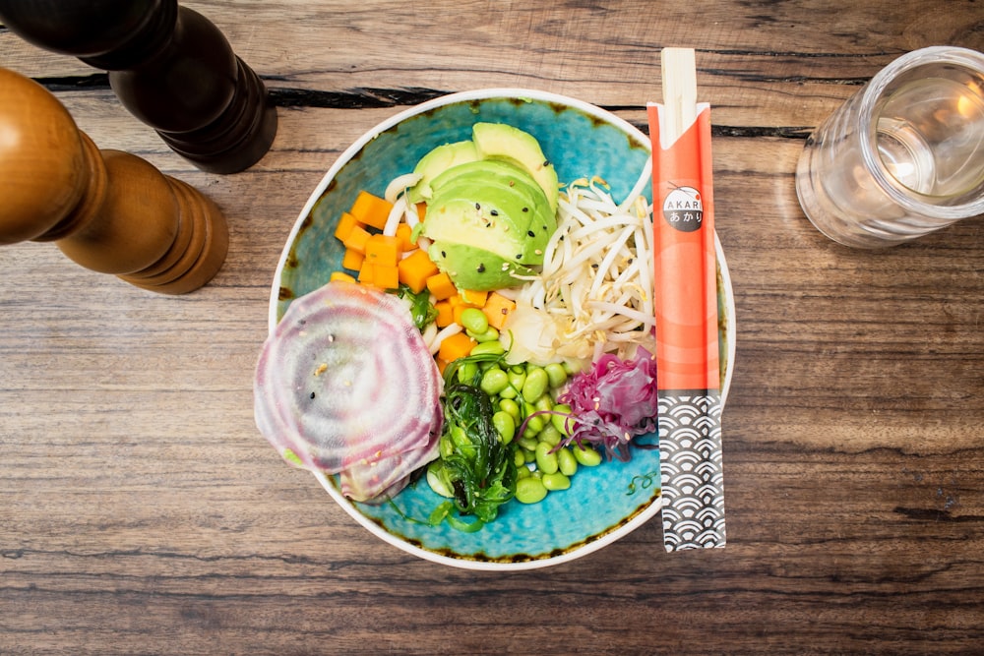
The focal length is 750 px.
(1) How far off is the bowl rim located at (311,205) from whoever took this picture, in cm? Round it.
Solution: Looks like 35 centimetres.
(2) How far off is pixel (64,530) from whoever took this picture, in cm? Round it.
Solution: Looks like 40 centimetres.
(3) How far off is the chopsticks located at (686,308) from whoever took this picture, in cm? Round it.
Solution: Looks like 32 centimetres.
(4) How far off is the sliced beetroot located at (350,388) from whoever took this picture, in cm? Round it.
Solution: Looks like 37 centimetres.
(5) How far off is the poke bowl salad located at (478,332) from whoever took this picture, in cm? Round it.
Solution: Looks like 37 centimetres.
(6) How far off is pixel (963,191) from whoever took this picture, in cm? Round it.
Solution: Looks like 37 centimetres.
